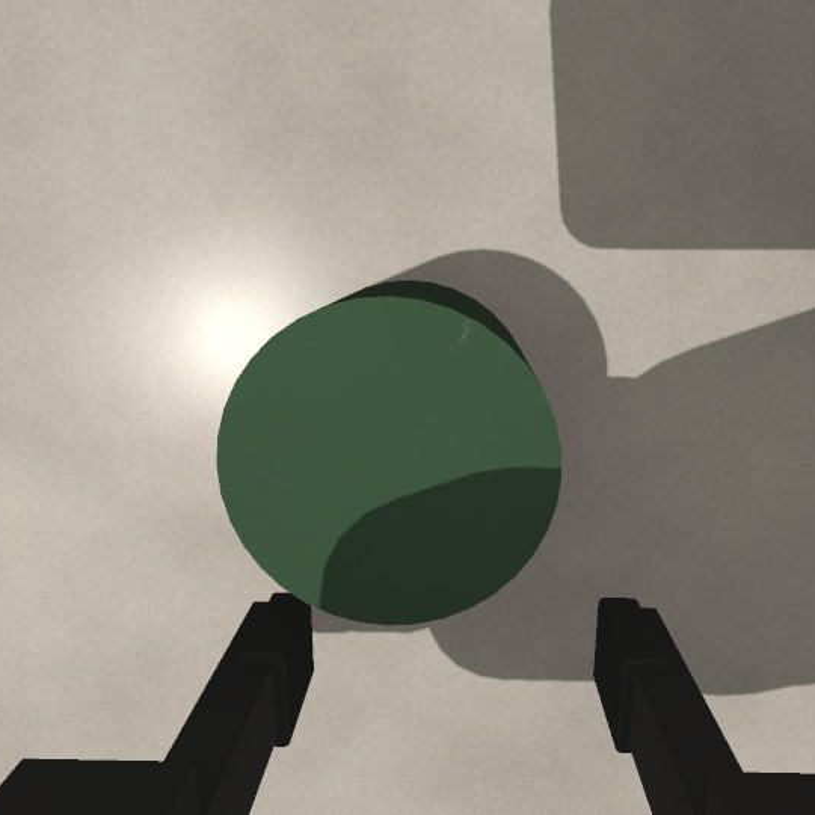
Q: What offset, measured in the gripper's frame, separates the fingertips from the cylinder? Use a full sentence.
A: The fingertips will meet the cylinder after a gripper-frame move of 0.7cm to the left, 3.8cm up and 2.2cm back.
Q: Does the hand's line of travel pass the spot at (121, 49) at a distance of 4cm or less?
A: No
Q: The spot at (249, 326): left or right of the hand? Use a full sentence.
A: The spot at (249, 326) lies to the gripper's left.
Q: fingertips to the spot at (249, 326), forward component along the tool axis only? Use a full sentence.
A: Along the gripper's pointing direction, the spot at (249, 326) lies ahead of the fingertips by 1.0cm.
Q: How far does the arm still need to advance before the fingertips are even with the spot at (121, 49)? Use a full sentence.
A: Depth-wise, along the approach, the spot at (121, 49) lies in front of the fingers by 1.1cm.
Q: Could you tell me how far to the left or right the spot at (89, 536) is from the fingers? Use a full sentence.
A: The left/right gap between the gripper fingers and the spot at (89, 536) measures 6.3cm to the left.
